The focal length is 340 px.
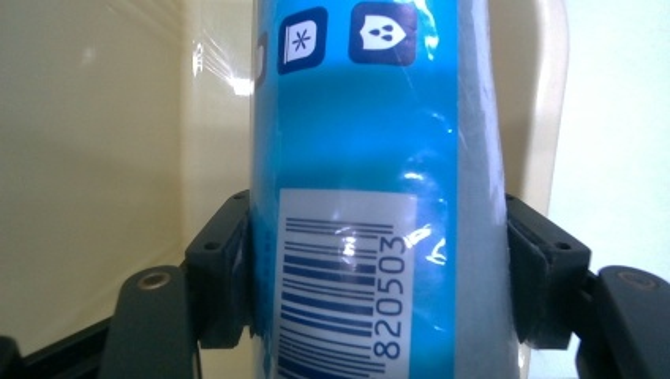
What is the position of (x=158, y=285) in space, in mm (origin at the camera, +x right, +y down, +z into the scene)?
(-33, 18, 65)

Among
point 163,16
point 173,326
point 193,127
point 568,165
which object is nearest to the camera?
point 173,326

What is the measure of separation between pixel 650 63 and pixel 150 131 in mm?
374

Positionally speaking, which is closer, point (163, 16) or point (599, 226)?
point (163, 16)

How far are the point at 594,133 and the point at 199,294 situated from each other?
31.9 cm

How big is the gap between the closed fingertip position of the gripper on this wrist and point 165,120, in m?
0.17

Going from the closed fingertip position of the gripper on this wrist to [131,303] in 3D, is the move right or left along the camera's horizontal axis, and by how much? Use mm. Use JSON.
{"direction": "left", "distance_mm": 45}

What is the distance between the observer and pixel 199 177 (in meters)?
0.25

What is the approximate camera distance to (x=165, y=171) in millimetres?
231

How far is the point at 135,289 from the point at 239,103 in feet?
0.65

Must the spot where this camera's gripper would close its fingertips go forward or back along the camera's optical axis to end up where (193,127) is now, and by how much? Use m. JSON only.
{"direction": "forward", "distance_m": 0.128}

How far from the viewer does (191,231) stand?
0.834 ft

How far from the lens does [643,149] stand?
28.1 centimetres

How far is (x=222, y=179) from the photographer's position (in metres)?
0.25

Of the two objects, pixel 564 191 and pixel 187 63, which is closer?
pixel 187 63

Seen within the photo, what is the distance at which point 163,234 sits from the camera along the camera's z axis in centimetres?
23.8

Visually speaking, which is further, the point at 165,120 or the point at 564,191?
the point at 564,191

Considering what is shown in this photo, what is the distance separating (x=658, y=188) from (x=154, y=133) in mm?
397

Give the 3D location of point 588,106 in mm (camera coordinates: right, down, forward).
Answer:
(201, -66, 270)

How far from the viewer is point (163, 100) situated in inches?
8.73

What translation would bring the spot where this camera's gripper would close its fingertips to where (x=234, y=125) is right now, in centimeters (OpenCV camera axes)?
(-8.1, -5.3, 13.1)

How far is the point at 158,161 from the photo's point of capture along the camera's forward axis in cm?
22.5

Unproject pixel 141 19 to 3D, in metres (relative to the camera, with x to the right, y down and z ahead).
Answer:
(-0.113, -0.099, 0.198)

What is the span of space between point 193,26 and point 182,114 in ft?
0.20

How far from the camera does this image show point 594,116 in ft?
0.89

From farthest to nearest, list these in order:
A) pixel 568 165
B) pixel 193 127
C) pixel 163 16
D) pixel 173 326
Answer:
pixel 568 165
pixel 193 127
pixel 163 16
pixel 173 326

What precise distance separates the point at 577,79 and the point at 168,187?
0.32m
